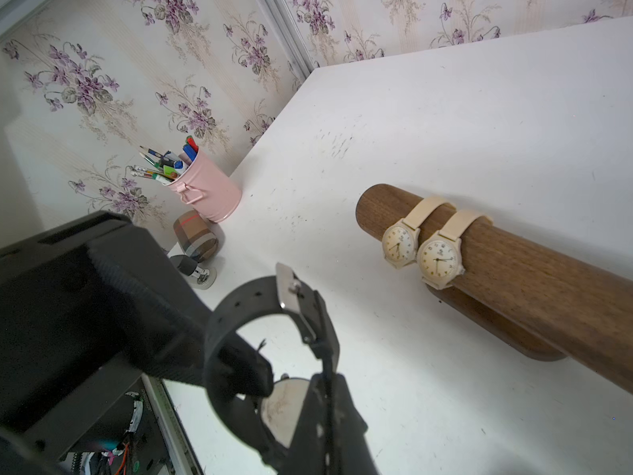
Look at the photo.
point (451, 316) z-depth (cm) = 25.7
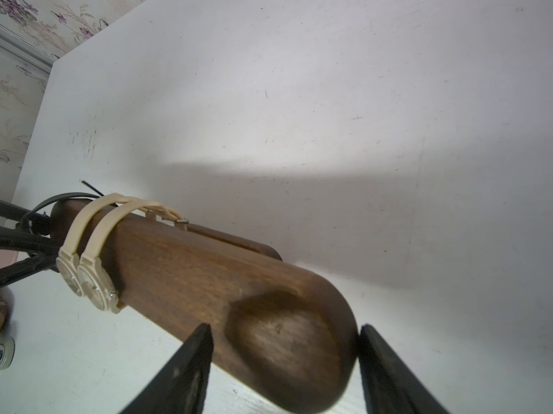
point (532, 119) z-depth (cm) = 13.3
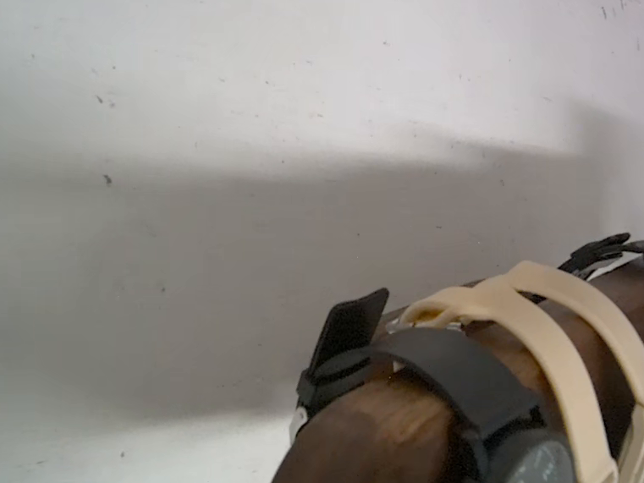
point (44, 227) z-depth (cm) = 15.4
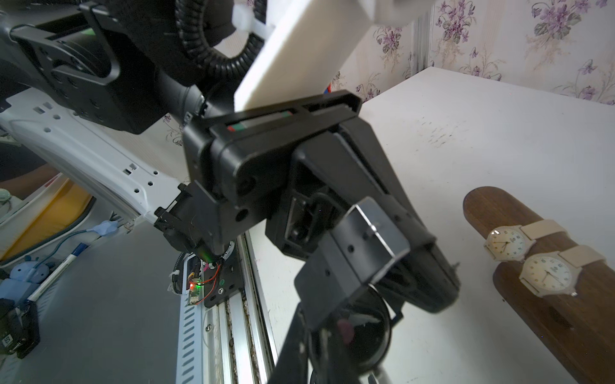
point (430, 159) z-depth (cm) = 44.1
